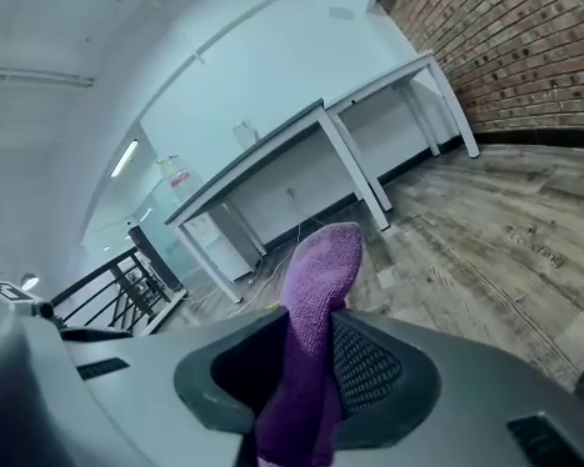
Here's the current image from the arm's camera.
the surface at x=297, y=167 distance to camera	63.4 in
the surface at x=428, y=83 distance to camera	39.9 in
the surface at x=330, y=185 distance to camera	64.1 in
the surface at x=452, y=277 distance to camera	18.2 in
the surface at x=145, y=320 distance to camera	88.0 in
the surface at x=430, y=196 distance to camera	35.7 in
